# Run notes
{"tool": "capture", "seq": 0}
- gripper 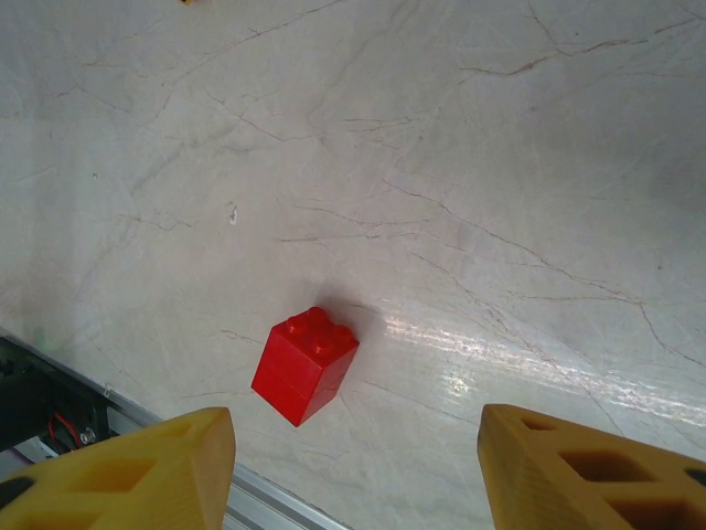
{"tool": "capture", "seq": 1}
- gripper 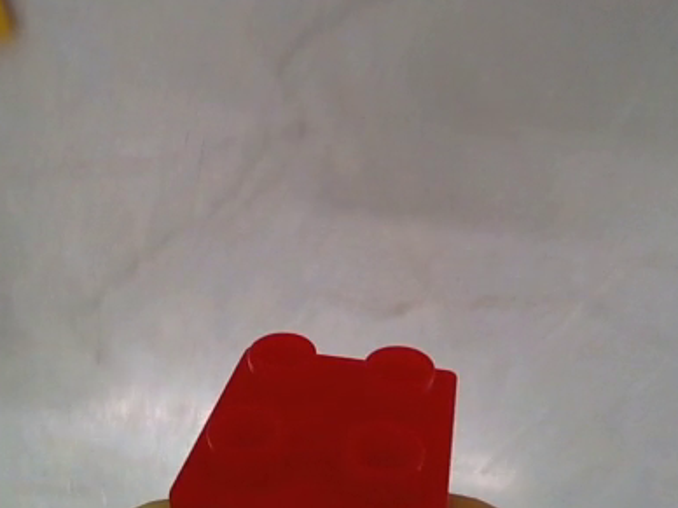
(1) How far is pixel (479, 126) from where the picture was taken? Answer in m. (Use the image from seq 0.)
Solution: Approx. 0.161m
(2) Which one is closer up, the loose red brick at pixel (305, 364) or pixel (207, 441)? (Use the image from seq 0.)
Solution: Pixel (207, 441)
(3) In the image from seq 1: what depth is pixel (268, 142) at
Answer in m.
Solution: Approx. 0.182m
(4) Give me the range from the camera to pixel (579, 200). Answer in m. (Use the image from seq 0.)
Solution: Approx. 0.149m
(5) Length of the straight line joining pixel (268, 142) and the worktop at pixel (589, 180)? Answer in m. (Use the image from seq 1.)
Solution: Approx. 0.082m
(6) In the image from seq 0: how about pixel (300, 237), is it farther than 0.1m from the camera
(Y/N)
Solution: Y
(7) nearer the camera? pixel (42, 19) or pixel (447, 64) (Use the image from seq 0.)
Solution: Pixel (447, 64)
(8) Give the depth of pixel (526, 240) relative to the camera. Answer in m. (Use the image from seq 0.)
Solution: Approx. 0.160m
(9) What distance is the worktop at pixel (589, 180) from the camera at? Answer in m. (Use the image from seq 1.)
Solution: Approx. 0.175m
